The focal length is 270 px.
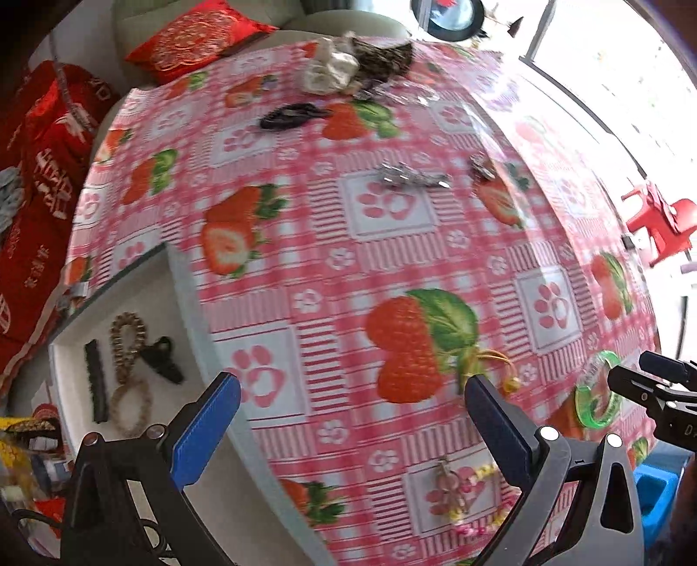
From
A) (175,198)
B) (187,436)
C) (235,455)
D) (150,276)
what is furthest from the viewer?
(175,198)

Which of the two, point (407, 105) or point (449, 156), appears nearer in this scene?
point (449, 156)

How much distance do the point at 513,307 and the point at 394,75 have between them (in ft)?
1.029

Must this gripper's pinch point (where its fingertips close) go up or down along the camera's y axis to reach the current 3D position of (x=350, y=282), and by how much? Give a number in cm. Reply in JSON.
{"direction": "up", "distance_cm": 4.6}

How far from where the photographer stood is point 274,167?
22.5cm

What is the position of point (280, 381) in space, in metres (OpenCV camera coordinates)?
(-0.049, 0.058, 0.175)

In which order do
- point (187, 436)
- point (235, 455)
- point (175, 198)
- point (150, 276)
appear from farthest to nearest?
point (175, 198), point (150, 276), point (235, 455), point (187, 436)

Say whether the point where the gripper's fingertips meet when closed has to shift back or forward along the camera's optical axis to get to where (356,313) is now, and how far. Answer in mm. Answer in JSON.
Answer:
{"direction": "forward", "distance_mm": 58}

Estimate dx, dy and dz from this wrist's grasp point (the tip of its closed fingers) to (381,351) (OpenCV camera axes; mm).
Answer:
(21, 2, 51)

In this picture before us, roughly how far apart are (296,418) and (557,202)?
0.334 m

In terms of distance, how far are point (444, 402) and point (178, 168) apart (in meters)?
0.345

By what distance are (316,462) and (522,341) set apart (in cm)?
18.2

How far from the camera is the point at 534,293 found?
0.193 metres

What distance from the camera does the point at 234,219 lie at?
210 mm

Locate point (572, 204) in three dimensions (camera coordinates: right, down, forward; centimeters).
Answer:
(26.2, -11.0, 22.4)

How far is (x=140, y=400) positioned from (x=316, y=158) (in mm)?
268

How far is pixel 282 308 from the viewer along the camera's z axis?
188 mm

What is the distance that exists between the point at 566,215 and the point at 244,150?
1.168 feet

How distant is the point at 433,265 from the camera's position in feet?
0.653

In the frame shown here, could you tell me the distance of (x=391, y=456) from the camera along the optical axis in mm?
161

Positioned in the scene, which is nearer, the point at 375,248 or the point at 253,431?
the point at 253,431

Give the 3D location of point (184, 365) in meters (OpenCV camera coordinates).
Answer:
(-0.127, 0.051, 0.171)

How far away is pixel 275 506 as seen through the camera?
0.121 metres

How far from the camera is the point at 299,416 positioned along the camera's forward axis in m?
0.169

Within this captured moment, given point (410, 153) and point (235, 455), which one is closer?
point (235, 455)

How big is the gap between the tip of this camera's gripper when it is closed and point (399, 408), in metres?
0.066

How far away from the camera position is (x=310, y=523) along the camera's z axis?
14.5cm
